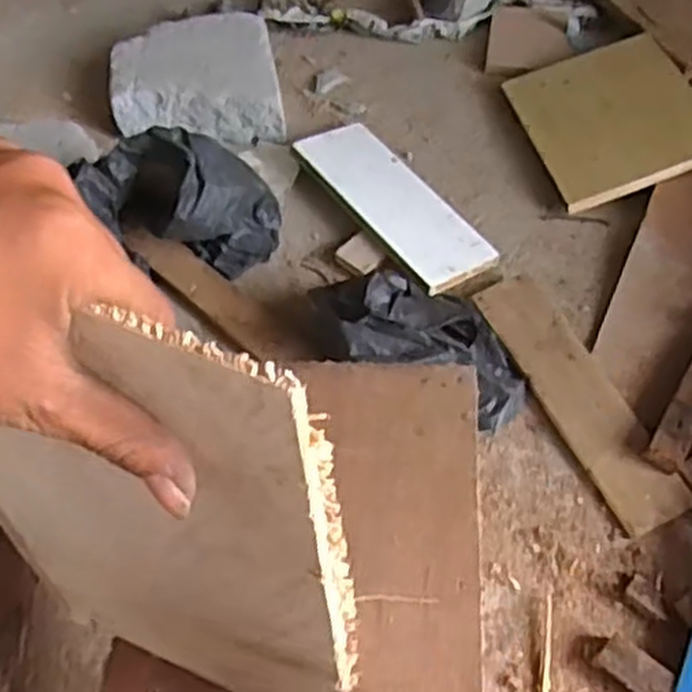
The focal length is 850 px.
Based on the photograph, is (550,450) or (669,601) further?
(550,450)

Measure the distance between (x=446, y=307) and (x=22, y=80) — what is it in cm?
72.9

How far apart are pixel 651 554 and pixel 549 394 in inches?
6.99

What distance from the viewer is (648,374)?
838 mm

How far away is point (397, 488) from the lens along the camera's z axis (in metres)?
0.572

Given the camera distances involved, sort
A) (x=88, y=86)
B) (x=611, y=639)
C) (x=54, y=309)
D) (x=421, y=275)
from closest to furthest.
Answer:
(x=54, y=309), (x=611, y=639), (x=421, y=275), (x=88, y=86)

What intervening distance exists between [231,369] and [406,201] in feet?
2.534

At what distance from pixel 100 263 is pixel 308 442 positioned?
2.95 inches

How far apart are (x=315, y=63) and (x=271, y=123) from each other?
0.571 feet

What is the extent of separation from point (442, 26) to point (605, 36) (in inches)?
8.52

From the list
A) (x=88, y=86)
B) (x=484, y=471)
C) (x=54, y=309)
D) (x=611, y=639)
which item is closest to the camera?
(x=54, y=309)

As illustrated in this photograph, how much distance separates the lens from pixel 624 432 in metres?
0.809

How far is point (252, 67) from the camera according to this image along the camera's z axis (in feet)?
3.415

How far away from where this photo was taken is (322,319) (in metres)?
0.830

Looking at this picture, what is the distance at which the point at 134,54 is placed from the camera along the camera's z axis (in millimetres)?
1065

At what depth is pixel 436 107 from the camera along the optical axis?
3.559 ft

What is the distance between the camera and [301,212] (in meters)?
0.986

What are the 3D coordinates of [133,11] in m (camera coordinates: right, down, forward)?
(-0.315, -0.495, 1.263)

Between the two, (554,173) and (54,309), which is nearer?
(54,309)

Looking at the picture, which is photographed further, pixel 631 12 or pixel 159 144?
pixel 631 12

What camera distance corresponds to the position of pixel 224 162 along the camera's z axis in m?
0.880

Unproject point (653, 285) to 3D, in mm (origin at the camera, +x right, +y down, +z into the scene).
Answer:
(328, -65, 900)

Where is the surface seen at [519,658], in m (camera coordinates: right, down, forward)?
(0.144, 0.259, 0.710)
